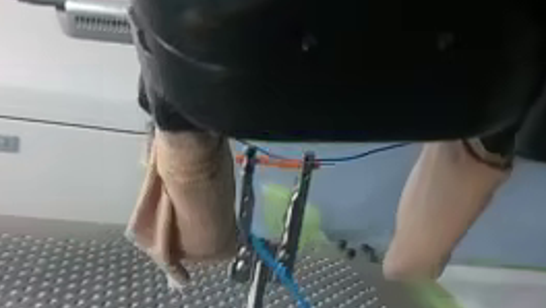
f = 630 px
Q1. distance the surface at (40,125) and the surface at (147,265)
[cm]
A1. It comes to 55.5 cm.

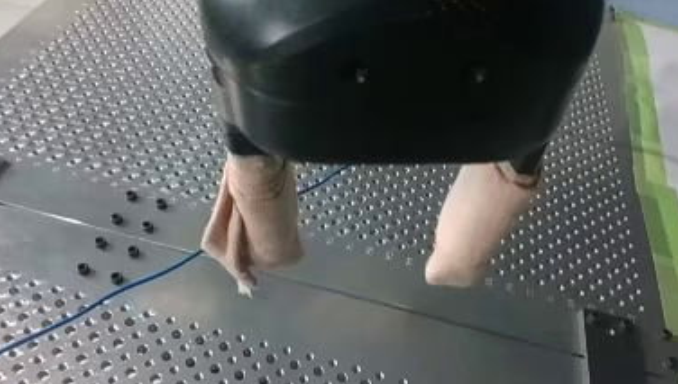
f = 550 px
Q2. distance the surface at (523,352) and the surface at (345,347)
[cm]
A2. It comes to 16.0 cm.

